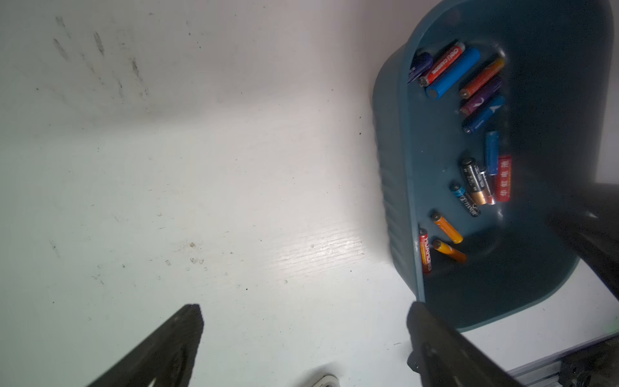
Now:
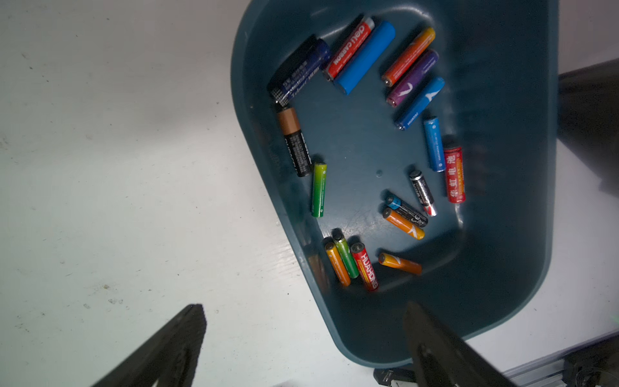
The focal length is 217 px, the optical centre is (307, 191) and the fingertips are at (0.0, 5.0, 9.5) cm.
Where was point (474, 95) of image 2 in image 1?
[527, 114]
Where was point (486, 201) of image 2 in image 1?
[526, 202]
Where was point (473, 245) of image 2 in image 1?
[510, 241]
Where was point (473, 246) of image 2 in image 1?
[509, 242]
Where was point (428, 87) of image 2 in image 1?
[493, 101]
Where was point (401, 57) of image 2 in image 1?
[478, 77]
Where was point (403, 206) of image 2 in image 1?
[465, 195]
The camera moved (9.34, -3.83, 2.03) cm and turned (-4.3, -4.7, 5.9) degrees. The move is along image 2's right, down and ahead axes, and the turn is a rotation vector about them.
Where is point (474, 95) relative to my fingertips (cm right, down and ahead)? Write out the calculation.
Same point in image 1: (527, 114)
Lens distortion: small
Without the rotation = (527, 114) rotated by (4.3, 4.7, -5.9) degrees = (564, 60)
Shift in x = 564 - 474 = 90 px
Pixels from centre = 564 - 307 = 257 px
Depth = (focal length × move right - pixels from centre × move ahead) / shift = (217 × 9.34 - 257 × 2.03) / 90 = (2026.78 - 521.71) / 90 = 1505.07 / 90 = 16.7 cm
Right of the camera ≈ 12.9 cm
Down from the camera ≈ -6.9 cm
From the fingertips = (right, down, depth) - fingertips = (12.9, -6.9, 16.7) - (0.0, 5.0, 9.5) = (12.9, -11.9, 7.2) cm
Between the fingers? no
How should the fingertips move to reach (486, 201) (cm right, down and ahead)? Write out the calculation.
Same point in image 1: (526, 202)
Lens distortion: small
Without the rotation = (526, 202) rotated by (4.3, 4.7, -5.9) degrees = (565, 160)
Shift in x = 565 - 486 = 79 px
Pixels from centre = 565 - 307 = 258 px
Depth = (focal length × move right - pixels from centre × move ahead) / shift = (217 × 9.34 - 258 × 2.03) / 79 = (2026.78 - 523.74) / 79 = 1503.04 / 79 = 19.0 cm
Right of the camera = (x - centre x) × depth / focal length = (486 - 307) × 19.0 / 217 = 15.7 cm
Down from the camera = (y - centre y) × depth / focal length = (201 - 191) × 19.0 / 217 = 0.9 cm
From the fingertips = (right, down, depth) - fingertips = (15.7, 0.9, 19.0) - (0.0, 5.0, 9.5) = (15.7, -4.1, 9.5) cm
Between the fingers? no
